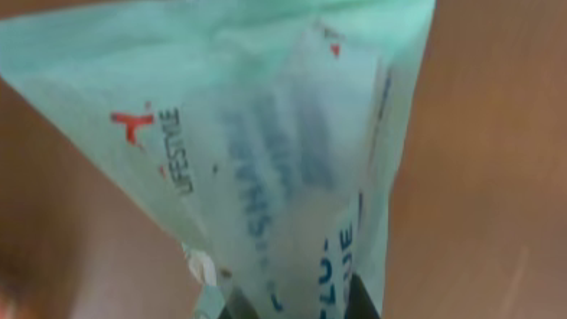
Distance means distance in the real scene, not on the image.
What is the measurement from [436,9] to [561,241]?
0.128m

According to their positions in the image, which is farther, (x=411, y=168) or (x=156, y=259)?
(x=156, y=259)

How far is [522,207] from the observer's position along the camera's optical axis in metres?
0.218

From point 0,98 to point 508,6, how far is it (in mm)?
299

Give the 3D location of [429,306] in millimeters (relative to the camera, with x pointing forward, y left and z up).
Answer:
(223, -69, -69)

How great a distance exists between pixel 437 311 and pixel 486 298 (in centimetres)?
2.3

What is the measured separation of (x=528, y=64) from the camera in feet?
0.738

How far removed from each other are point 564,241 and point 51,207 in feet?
0.883

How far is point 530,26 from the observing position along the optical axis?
22.7 cm

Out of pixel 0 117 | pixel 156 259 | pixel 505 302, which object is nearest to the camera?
pixel 505 302

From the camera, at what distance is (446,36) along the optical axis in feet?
0.772

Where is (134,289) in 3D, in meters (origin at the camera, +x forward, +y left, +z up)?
(0.256, 0.079, -0.069)

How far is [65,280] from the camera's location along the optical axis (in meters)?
0.265

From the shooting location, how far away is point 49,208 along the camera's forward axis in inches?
10.76

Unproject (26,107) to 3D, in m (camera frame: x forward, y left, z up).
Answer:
(0.286, 0.156, 0.032)

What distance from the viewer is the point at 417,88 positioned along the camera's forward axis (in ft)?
0.773

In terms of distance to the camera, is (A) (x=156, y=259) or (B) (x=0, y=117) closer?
(A) (x=156, y=259)

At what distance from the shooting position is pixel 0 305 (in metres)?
0.272

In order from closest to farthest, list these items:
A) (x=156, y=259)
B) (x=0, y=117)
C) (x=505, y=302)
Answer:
(x=505, y=302) < (x=156, y=259) < (x=0, y=117)

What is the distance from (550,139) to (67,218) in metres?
0.259

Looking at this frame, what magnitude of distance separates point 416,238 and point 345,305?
0.166 m

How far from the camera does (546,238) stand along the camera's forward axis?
8.44 inches
